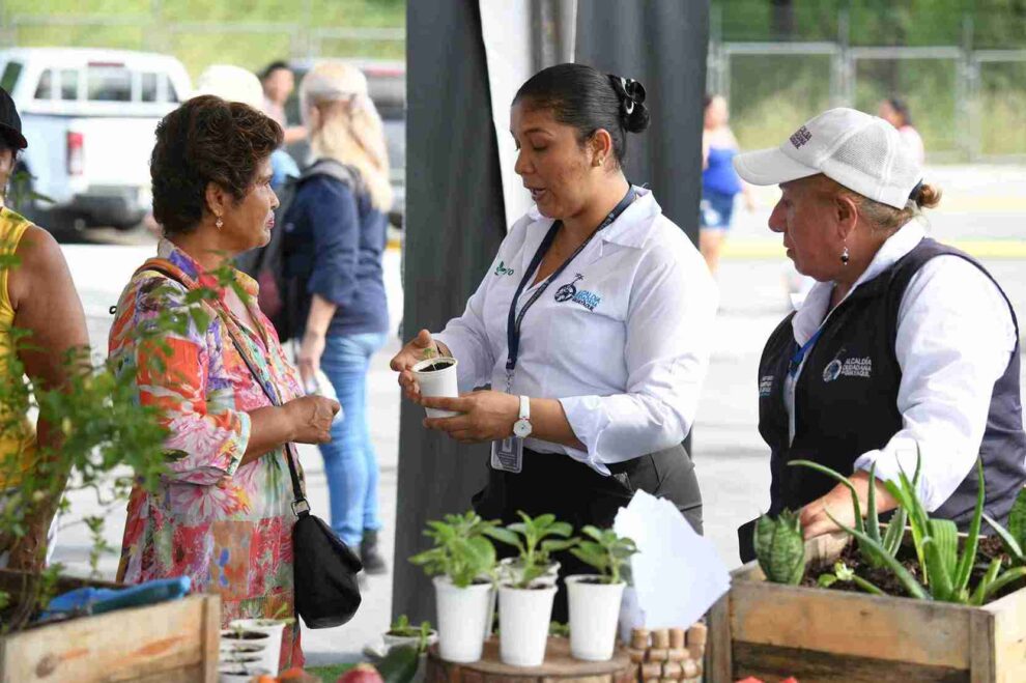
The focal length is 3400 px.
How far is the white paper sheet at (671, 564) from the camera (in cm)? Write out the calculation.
Edge pixels: (650, 494), (651, 630)
Actual size: about 19.3 cm
Size in pixels = sqrt((651 - 650)^2 + (630 - 494)^2) = 136 px
Distance = focal length * actual size / size in pixels = 3400 * 19.3 / 136 = 482.5 cm
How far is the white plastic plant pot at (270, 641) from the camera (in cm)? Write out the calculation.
Edge pixels: (229, 625), (286, 625)
Actual size: about 8.2 cm
Size in pixels = 286 - 229 = 57 px
Distance = focal length * actual size / size in pixels = 3400 * 8.2 / 57 = 489.1 cm
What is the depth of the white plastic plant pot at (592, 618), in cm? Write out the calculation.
Edge pixels: (595, 576), (595, 662)
Actual size: about 12.0 cm
Size in pixels = 662 - 576 = 86 px
Distance = focal length * actual size / size in pixels = 3400 * 12.0 / 86 = 474.4 cm
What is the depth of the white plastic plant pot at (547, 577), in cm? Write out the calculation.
Edge pixels: (496, 571), (558, 573)
Actual size: about 8.8 cm
Size in pixels = sqrt((558 - 496)^2 + (573 - 571)^2) = 62 px
Distance = focal length * actual size / size in pixels = 3400 * 8.8 / 62 = 482.6 cm
